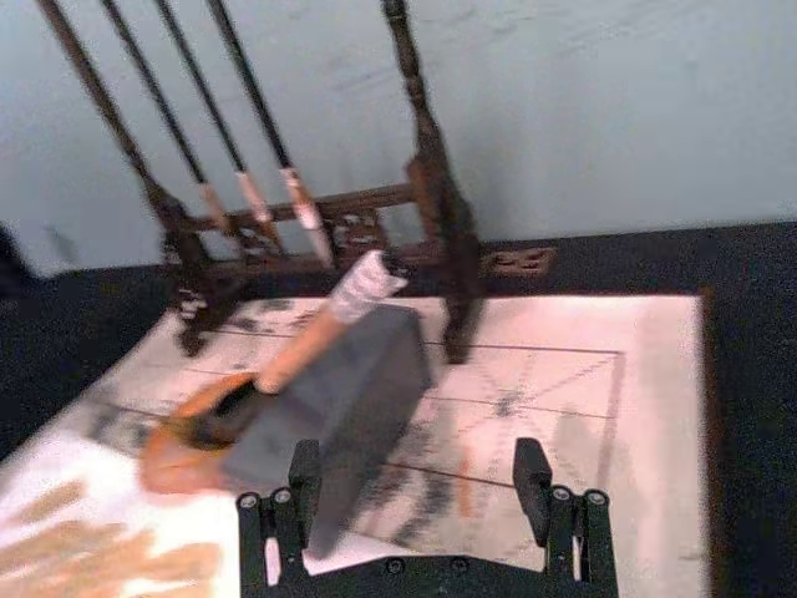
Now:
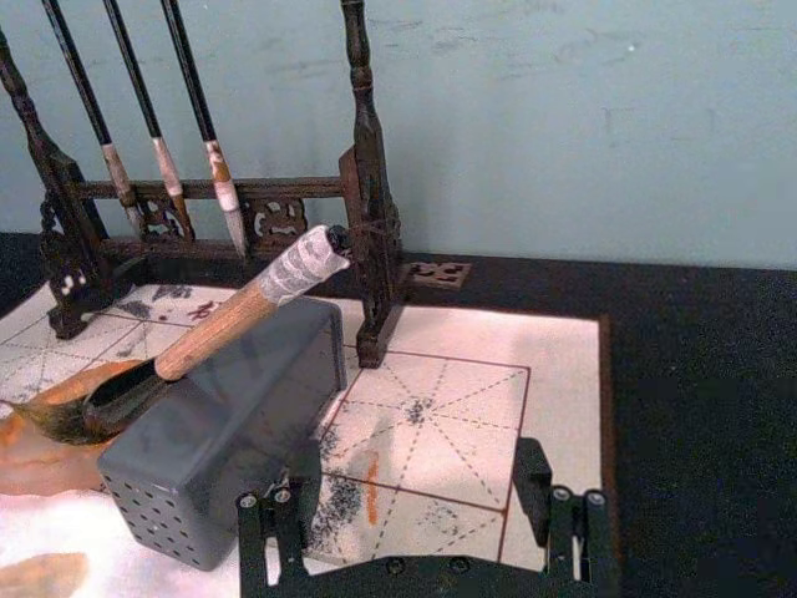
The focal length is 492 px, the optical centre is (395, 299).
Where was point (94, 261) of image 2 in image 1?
[205, 286]
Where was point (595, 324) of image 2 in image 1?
[697, 300]
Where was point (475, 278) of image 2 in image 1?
[558, 262]
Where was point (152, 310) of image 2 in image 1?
[258, 324]
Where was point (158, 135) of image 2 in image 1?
[241, 169]
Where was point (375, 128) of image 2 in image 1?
[436, 133]
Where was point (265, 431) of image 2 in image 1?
[359, 433]
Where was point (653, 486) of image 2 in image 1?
[767, 473]
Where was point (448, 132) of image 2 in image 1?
[516, 118]
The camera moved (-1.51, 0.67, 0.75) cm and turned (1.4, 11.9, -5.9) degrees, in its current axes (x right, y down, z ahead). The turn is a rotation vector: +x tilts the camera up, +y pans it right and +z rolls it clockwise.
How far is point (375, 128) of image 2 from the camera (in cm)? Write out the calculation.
In image 1: (436, 133)
Lens distortion: small
Corrected for the turn = (436, 133) rotated by (-1.4, -11.9, 5.9) degrees = (350, 146)
Shift in x = 350 - 375 = -25 px
Pixels from centre = 350 - 395 = -45 px
Depth = (focal length · move right - pixels from centre · move ahead) / shift = (492 · (-1.51) - (-45) · 0.75) / (-25) = (-742.92 - (-33.75)) / (-25) = -709.17 / (-25) = 28.4 cm
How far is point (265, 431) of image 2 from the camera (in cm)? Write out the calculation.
In image 1: (359, 433)
Lens distortion: small
Corrected for the turn = (359, 433) rotated by (-1.4, -11.9, 5.9) degrees = (237, 442)
Shift in x = 237 - 265 = -28 px
Pixels from centre = 237 - 395 = -158 px
Depth = (focal length · move right - pixels from centre · move ahead) / shift = (492 · (-1.51) - (-158) · 0.75) / (-28) = (-742.92 - (-118.5)) / (-28) = -624.42 / (-28) = 22.3 cm
